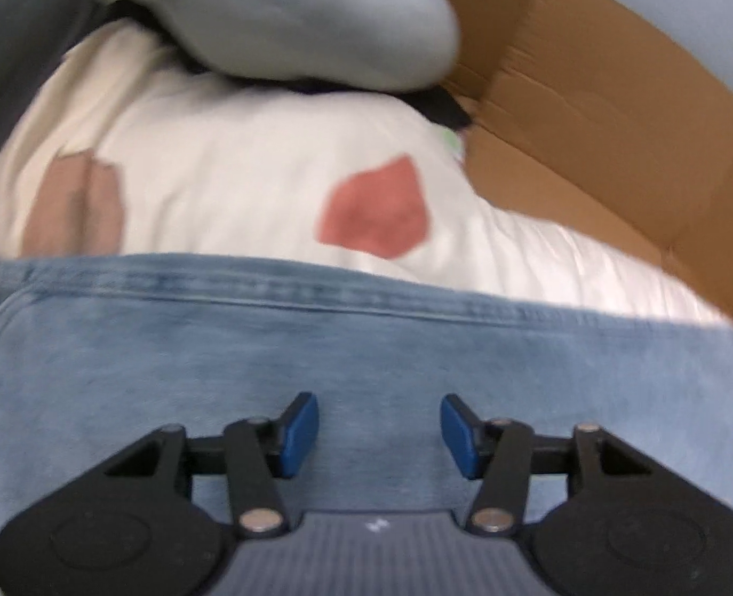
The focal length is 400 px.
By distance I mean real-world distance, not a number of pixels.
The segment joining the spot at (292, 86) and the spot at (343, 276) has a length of 126mm.
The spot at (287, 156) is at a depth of 190mm.
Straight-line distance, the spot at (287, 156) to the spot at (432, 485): 171mm.
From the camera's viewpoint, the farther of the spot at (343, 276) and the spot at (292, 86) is the spot at (292, 86).
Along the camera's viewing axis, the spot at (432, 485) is 156mm out.
